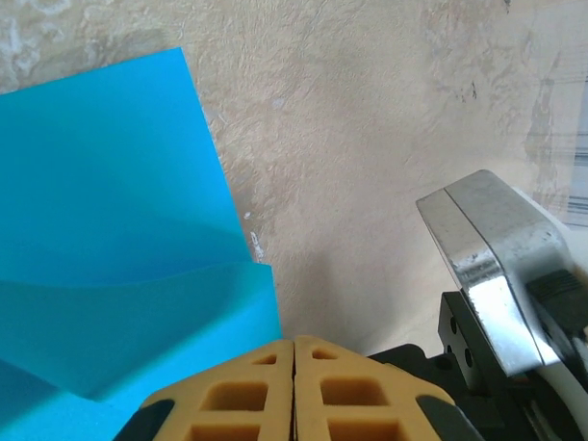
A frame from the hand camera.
Q1. In terms of depth, which comes first from the camera: the spot at (483, 31) or the glossy table located at (552, 132)?
A1. The spot at (483, 31)

Q2. In terms of depth, which comes first from the camera: the spot at (214, 71) or the spot at (372, 120)?
A2. The spot at (214, 71)

Q3. In terms of depth, which comes first from the camera: the spot at (275, 113) or the spot at (411, 342)?
A3. The spot at (275, 113)

